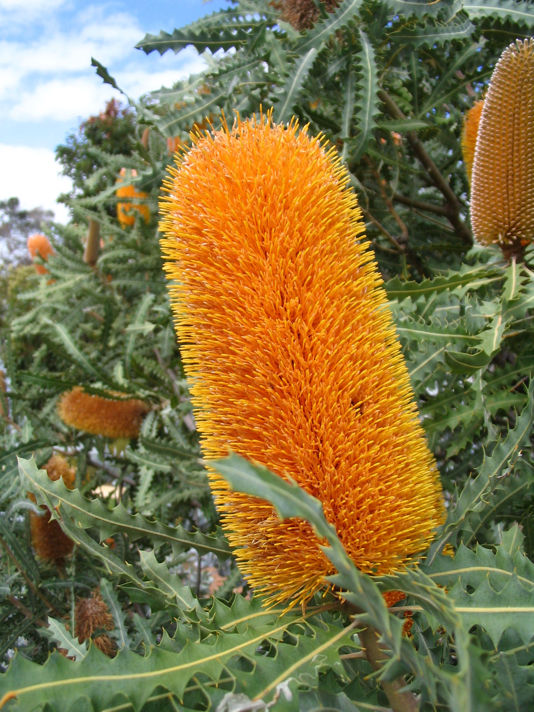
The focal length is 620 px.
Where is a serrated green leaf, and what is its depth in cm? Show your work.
Location: (114, 515)
Edge pixels: (21, 483), (228, 557)
Apparent size = √((228 - 21)² + (557 - 483)²) = 220 px
Actual size ≈ 9.0 cm
Distance from the camera = focal length × actual size / apparent size = 620 × 9.0 / 220 = 25.4 cm
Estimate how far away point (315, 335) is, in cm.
23.5
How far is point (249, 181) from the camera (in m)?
0.245
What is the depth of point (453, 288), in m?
0.323
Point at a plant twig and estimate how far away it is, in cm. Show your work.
Location: (432, 171)
Edge pixels: (382, 89), (472, 244)
Apparent size = √((472 - 382)² + (244 - 89)²) = 179 px
Actual size ≈ 12.0 cm
Distance from the camera = focal length × actual size / apparent size = 620 × 12.0 / 179 = 41.6 cm
